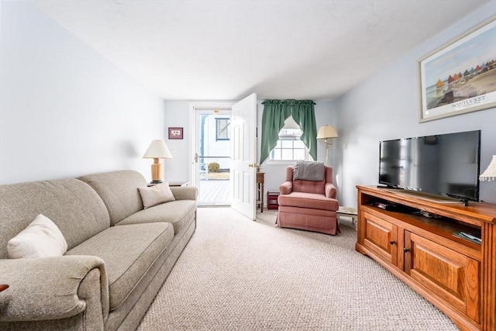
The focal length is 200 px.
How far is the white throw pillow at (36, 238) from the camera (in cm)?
104.1
